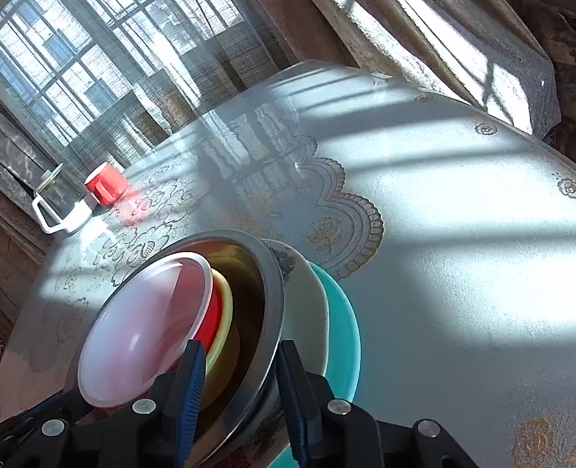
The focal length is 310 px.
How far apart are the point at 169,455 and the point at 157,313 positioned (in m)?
0.159

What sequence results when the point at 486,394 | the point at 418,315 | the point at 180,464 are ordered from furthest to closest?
the point at 418,315
the point at 486,394
the point at 180,464

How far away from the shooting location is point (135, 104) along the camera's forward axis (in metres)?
1.011

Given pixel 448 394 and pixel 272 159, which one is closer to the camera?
pixel 448 394

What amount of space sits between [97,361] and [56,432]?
137 mm

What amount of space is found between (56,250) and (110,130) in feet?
1.836

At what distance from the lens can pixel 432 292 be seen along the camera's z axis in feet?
0.602

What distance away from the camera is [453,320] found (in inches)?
6.44

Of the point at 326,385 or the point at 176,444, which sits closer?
the point at 176,444

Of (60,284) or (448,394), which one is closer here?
(448,394)

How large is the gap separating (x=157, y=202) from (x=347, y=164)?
34.8 centimetres

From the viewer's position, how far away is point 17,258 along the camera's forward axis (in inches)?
45.81

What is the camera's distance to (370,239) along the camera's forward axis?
23.8cm

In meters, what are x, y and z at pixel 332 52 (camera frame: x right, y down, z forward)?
(0.169, -0.603, 0.881)

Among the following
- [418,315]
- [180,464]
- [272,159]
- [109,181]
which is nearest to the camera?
[180,464]

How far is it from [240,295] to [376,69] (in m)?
0.894

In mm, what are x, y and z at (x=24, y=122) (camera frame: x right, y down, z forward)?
(-996, -485, 805)

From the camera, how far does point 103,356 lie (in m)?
0.168

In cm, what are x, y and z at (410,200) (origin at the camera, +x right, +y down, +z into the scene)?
(10.7, -3.1, 24.9)

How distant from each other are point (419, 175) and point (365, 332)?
6.33 inches

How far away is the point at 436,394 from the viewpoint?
0.137m

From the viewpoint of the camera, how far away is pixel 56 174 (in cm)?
61.2

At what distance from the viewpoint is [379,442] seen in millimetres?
60
